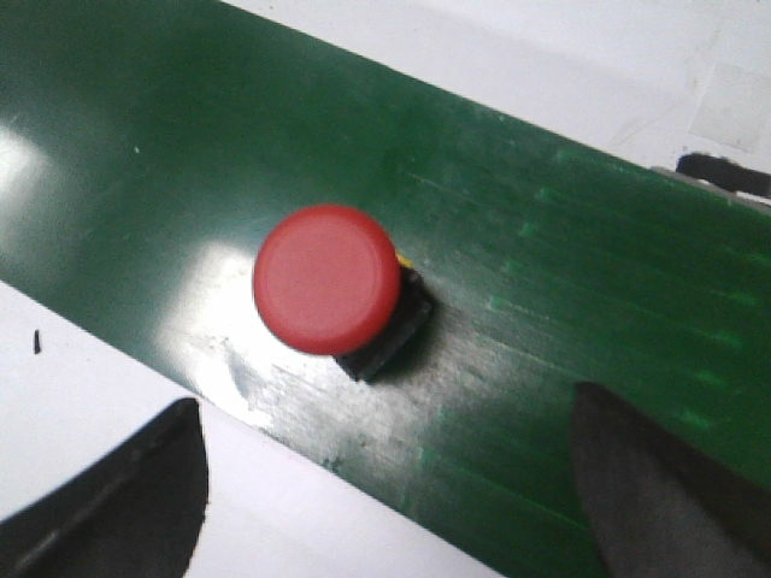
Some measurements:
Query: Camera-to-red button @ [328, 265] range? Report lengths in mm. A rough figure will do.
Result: About 149 millimeters.
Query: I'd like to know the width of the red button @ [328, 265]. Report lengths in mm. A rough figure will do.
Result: About 37 millimeters.
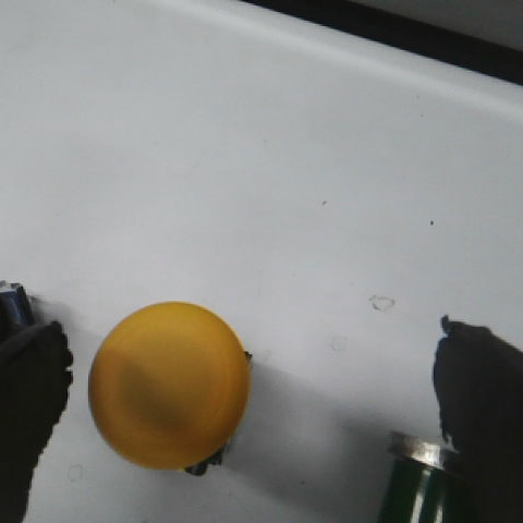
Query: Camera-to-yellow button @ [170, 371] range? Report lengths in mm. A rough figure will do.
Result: About 126 millimeters.
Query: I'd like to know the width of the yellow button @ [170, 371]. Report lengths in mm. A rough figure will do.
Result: About 38 millimeters.
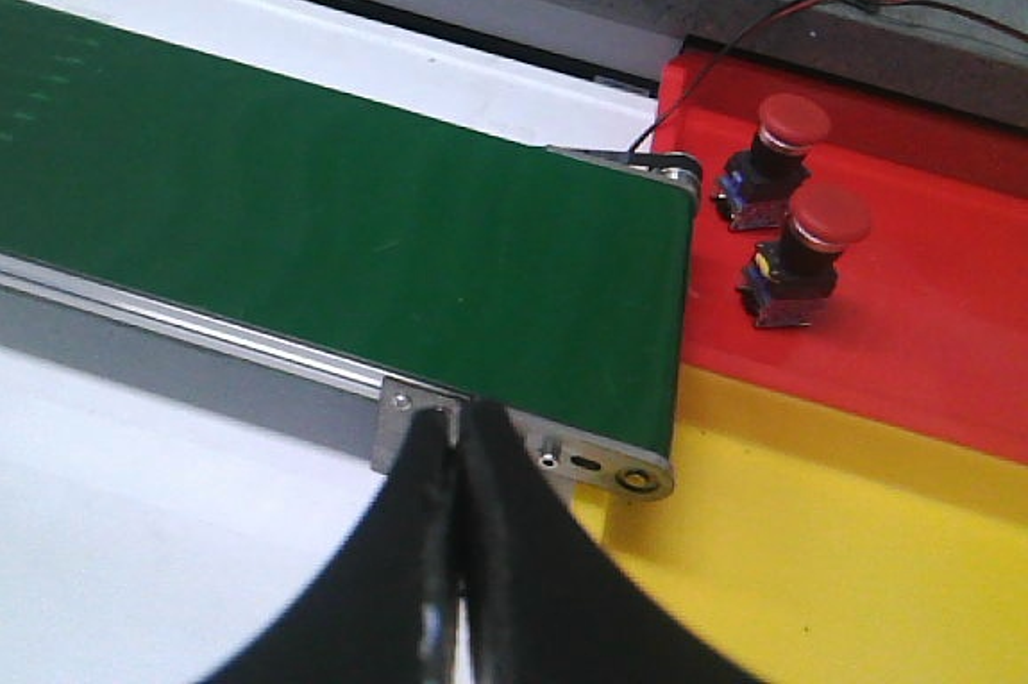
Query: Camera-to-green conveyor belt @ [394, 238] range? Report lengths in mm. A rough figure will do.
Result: About 377 millimeters.
